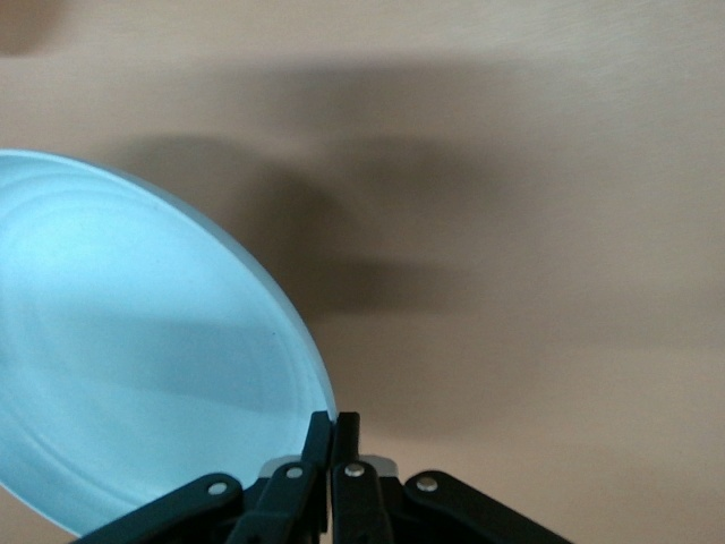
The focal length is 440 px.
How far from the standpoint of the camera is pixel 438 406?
28.5 centimetres

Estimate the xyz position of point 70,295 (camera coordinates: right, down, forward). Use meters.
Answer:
(-0.122, 0.009, 0.180)

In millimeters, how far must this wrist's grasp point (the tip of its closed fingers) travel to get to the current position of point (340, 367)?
124

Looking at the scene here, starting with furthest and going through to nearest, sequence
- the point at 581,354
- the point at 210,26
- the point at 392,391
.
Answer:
1. the point at 392,391
2. the point at 581,354
3. the point at 210,26

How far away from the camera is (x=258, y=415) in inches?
7.40

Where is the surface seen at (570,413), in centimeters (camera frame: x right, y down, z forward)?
(12.7, 8.6, 26.9)

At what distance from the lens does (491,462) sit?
0.974 ft

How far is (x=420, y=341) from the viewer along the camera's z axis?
26.8 cm

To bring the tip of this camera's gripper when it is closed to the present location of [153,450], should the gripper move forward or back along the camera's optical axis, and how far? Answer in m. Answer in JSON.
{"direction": "forward", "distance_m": 0.041}

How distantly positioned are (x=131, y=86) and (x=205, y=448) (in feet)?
0.64

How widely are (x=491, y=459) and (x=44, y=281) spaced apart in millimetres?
275

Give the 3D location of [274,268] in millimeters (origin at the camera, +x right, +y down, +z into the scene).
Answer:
(-55, -4, 267)

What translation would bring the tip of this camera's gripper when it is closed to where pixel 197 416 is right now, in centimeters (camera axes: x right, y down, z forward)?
(-6.5, 0.5, 3.4)

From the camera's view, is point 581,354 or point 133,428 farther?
point 581,354

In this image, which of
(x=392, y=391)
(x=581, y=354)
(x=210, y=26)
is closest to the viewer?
(x=210, y=26)

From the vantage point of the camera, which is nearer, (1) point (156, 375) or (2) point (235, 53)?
(1) point (156, 375)

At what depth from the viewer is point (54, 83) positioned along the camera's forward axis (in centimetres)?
24.7

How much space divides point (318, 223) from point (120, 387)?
12.8 cm

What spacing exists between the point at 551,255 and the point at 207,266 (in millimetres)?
171

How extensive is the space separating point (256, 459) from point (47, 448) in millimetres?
100

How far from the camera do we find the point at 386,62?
20.9 centimetres

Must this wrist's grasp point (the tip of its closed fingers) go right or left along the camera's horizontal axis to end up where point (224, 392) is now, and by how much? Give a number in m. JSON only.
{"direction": "left", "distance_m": 0.050}

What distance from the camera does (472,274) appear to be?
0.797 feet

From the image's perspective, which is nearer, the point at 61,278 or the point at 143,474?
the point at 61,278

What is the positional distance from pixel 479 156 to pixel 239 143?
0.13m

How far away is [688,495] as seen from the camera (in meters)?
0.28

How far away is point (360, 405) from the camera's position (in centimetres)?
29.8
